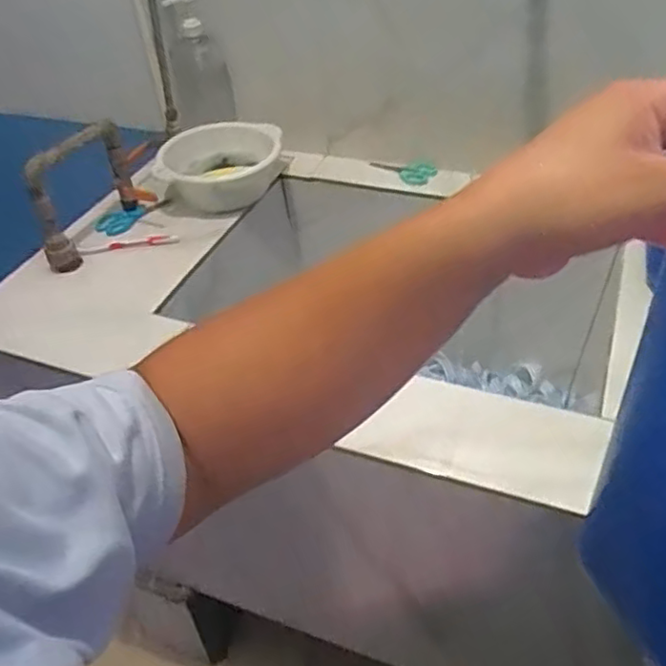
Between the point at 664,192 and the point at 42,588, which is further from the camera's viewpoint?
the point at 664,192

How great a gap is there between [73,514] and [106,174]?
3.167ft

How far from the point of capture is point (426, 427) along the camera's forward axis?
2.323 feet

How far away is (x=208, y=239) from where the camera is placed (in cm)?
101.1

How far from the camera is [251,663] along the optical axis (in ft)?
4.467

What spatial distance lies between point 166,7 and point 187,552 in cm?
94.7

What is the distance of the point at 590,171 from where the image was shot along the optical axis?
0.290 meters

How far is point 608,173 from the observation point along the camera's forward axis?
288 mm

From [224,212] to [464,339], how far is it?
1.629 feet

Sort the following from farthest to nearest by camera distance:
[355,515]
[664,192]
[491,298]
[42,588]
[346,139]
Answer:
[346,139], [491,298], [355,515], [664,192], [42,588]

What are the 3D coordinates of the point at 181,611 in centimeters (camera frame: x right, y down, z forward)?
(-31.6, 58.1, 135.8)

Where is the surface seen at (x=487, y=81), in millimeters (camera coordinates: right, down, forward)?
(283, -462, 1195)

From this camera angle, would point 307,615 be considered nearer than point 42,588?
No

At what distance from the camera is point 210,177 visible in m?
1.051

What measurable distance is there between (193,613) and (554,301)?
37.69 inches

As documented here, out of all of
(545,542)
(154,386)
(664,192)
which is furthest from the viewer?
(545,542)

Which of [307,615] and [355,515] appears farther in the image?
[307,615]

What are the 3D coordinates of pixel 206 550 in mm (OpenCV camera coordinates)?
(-205, 351, 1052)

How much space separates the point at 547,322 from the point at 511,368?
117 mm

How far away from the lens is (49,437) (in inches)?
11.26

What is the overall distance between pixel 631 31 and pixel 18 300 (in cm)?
107.4

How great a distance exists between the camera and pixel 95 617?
0.278m

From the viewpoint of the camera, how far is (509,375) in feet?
4.029
